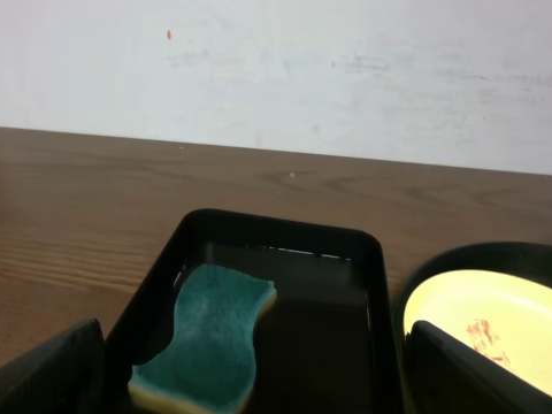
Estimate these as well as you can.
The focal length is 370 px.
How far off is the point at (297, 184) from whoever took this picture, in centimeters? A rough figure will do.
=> About 52 centimeters.
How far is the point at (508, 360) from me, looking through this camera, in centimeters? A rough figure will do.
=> About 29 centimeters.
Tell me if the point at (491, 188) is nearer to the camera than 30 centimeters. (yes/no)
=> No.
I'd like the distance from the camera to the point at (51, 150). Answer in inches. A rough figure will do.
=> About 22 inches.
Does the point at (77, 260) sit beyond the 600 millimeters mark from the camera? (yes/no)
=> No.
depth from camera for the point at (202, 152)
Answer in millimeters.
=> About 592 millimeters.
